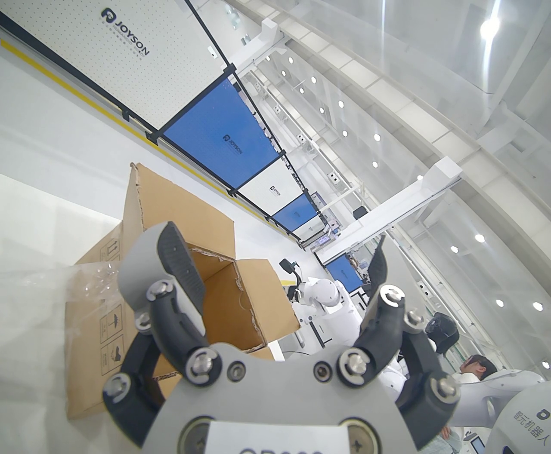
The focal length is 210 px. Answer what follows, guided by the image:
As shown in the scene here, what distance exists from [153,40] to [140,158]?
38.24 inches

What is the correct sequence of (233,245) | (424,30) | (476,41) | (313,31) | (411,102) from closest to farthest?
(233,245), (476,41), (424,30), (411,102), (313,31)

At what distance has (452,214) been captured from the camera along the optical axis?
25.607 ft

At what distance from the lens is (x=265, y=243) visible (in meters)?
3.740

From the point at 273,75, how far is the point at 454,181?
9.846 meters

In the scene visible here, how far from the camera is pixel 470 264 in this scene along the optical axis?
26.440 feet

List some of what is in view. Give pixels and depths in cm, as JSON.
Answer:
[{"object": "box", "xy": [181, 214], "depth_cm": 42.8}]

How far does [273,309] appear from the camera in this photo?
1.766ft

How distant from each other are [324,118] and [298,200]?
7421 mm

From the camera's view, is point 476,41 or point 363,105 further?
point 363,105

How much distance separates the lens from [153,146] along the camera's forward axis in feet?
7.023

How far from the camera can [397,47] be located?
278.51 inches

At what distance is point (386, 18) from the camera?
6.715m

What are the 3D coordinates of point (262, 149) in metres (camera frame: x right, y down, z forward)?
(-0.261, -1.162, 3.054)

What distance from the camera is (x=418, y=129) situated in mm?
7194

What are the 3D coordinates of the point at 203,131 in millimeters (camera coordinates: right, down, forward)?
(-920, -1147, 2428)

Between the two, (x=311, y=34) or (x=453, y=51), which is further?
(x=311, y=34)

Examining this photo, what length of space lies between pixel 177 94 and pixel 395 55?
919.4cm
